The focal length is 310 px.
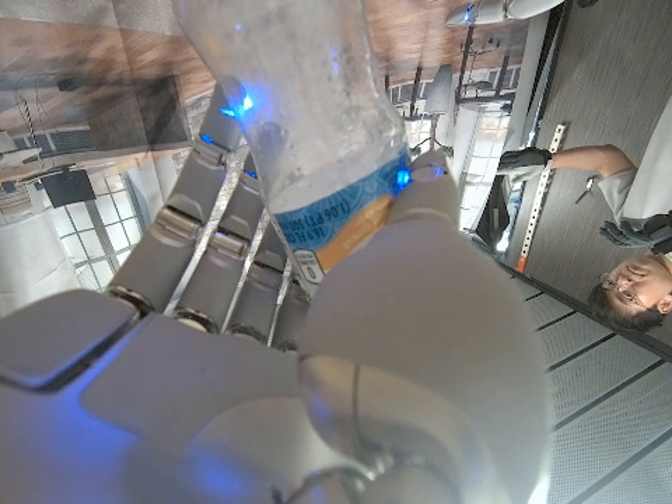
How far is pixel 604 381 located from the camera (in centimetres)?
162.0

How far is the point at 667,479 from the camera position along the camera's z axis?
4.296 ft

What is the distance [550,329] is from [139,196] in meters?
2.128

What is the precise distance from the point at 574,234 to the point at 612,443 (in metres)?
0.978

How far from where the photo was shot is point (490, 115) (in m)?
0.999

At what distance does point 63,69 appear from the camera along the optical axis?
484mm

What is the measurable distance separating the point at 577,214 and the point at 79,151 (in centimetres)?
223.0

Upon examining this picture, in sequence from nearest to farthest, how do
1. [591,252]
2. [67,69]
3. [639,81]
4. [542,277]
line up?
1. [67,69]
2. [639,81]
3. [591,252]
4. [542,277]

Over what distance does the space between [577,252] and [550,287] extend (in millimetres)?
274

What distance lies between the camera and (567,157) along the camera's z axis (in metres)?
1.309

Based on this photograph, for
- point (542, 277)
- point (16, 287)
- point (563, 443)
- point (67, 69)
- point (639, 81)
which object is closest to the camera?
point (67, 69)

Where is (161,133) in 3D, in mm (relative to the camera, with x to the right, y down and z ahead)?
(-350, -219, 589)

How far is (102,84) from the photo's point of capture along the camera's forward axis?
51.9 centimetres

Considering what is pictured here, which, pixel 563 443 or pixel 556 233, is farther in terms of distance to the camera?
pixel 556 233

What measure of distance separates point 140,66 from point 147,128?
98 millimetres

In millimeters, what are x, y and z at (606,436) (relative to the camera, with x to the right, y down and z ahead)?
(1124, 717, 1432)

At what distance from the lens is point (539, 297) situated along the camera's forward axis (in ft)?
6.948

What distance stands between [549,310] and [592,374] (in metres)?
0.433

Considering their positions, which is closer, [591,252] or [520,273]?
[591,252]

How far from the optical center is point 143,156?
0.591 m

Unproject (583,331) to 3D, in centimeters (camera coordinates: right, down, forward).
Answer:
(135.0, 40.8, 188.4)

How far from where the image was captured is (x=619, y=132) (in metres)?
1.646

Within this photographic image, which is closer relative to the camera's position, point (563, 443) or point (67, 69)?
point (67, 69)
